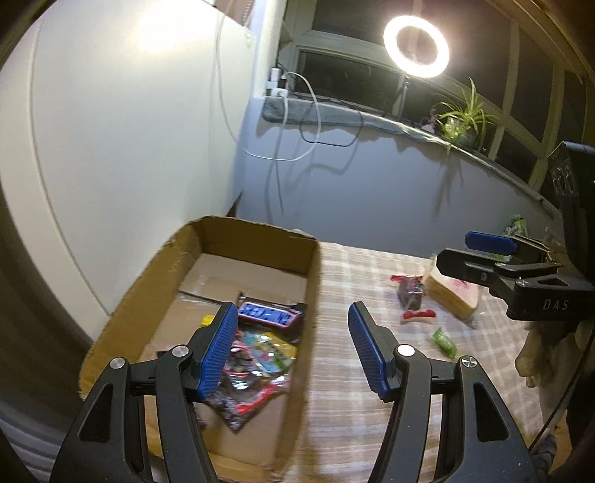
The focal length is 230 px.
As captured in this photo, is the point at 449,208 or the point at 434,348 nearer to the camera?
the point at 434,348

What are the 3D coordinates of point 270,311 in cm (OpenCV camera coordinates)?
(-2.2, 6.3, 21.7)

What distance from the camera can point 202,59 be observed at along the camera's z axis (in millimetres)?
259

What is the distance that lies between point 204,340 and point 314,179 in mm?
695

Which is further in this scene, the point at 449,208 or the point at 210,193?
the point at 449,208

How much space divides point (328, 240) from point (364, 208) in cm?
18.6

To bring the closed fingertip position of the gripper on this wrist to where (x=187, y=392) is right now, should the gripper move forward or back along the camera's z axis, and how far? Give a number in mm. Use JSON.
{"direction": "back", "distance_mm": 73}

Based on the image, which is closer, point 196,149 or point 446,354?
point 446,354

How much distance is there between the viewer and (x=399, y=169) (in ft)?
2.164

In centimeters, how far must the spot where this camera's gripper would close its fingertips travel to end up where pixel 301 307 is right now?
9.8

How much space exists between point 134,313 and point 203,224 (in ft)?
0.484

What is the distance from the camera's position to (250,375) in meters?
0.166

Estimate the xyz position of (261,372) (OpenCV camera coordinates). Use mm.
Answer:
(-27, 107, 172)

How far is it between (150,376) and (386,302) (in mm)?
292

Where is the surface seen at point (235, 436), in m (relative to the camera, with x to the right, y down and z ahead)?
(-0.049, 0.159, 0.139)

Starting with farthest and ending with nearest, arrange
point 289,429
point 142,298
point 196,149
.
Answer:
point 196,149 > point 142,298 > point 289,429

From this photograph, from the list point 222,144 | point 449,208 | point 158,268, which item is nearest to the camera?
point 158,268

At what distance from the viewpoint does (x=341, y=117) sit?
582 mm

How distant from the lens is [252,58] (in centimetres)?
47.4

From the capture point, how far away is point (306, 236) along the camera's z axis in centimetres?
27.3

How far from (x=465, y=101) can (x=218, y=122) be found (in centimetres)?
158.0

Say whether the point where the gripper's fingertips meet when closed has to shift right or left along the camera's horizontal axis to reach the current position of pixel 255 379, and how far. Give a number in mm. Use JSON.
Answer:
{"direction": "left", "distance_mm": 31}

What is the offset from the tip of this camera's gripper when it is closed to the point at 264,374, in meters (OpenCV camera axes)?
(-0.025, 0.074, 0.042)

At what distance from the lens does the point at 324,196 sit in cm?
75.0

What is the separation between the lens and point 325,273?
31.8cm

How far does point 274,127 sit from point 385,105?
0.970m

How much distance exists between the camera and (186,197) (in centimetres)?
36.7
